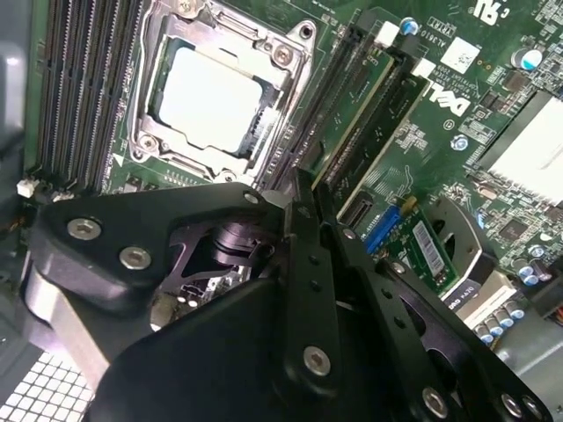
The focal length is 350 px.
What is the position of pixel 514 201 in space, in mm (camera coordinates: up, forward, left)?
(4, 190, -129)

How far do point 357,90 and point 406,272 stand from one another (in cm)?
8.4

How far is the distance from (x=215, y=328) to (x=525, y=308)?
0.755 feet

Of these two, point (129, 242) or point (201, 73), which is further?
point (201, 73)

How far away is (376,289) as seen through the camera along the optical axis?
9.6cm

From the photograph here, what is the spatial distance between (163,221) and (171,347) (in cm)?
3.4

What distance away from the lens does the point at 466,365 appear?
0.306 feet

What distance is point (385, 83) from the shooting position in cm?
16.3

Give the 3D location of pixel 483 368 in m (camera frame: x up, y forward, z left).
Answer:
(-0.042, 0.089, -0.053)

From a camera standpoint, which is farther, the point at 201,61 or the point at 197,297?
the point at 197,297

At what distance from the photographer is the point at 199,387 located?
5.8 cm

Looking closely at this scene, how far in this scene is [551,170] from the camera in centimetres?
16.4

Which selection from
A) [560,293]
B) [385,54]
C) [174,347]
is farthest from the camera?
[560,293]

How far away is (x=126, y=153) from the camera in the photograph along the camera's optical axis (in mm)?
194

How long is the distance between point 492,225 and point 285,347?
0.181m

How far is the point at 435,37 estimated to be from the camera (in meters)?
0.152

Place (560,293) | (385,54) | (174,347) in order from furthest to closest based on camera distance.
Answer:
(560,293) > (385,54) > (174,347)

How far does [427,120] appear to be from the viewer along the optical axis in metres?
0.171

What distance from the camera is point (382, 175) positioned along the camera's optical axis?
188 millimetres

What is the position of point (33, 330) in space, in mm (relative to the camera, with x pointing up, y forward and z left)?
(-28, 80, 57)

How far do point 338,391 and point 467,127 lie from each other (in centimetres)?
15.5

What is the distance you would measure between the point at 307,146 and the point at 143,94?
8.6cm
